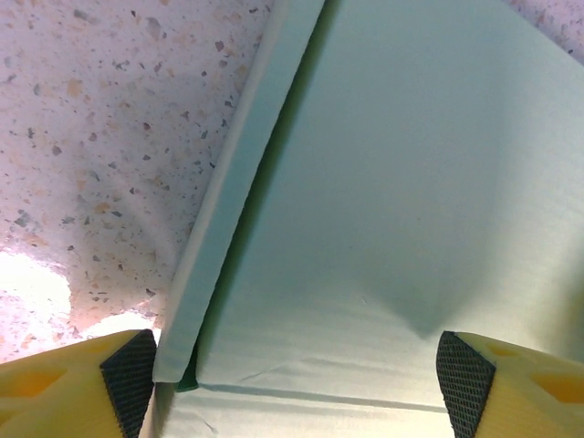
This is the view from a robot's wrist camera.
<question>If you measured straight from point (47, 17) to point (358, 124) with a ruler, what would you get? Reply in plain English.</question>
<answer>Point (47, 17) and point (358, 124) are 81 mm apart.</answer>
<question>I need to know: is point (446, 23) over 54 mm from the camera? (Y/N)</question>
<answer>Y</answer>
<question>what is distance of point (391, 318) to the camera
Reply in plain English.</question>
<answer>From the look of it, point (391, 318) is 114 mm from the camera.</answer>
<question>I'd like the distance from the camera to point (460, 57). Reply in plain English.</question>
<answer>Point (460, 57) lies at roughly 108 mm from the camera.</answer>
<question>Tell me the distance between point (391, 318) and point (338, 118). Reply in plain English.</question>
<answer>In the real scene, point (391, 318) and point (338, 118) are separated by 65 mm, point to point.</answer>
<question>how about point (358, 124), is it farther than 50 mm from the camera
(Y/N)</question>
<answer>Y</answer>
